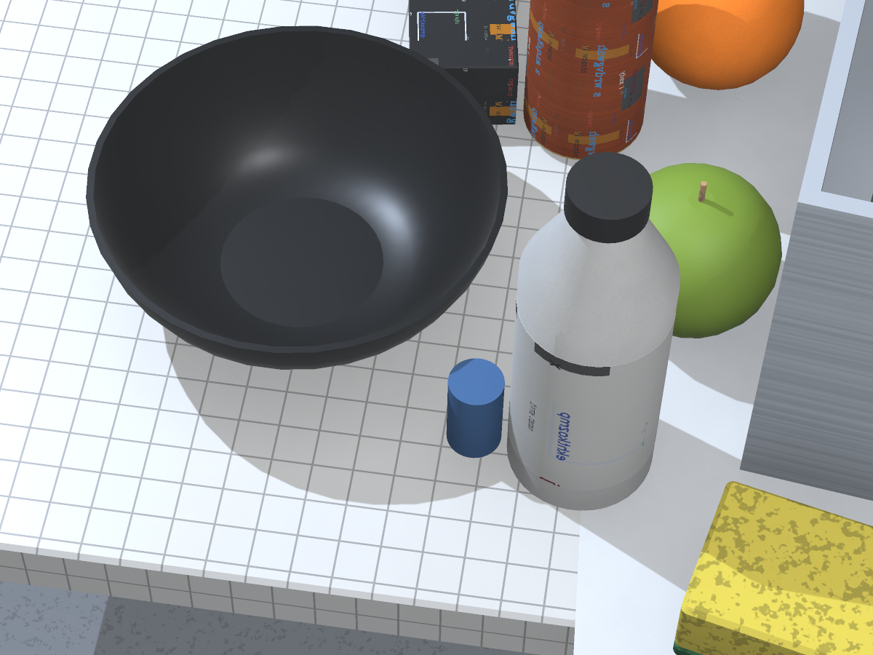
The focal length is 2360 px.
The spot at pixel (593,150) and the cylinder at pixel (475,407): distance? 162mm
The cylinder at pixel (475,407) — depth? 914mm
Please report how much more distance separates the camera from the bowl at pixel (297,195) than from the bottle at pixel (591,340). 179mm
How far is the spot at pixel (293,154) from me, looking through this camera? 1020mm
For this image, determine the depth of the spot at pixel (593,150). 1023mm
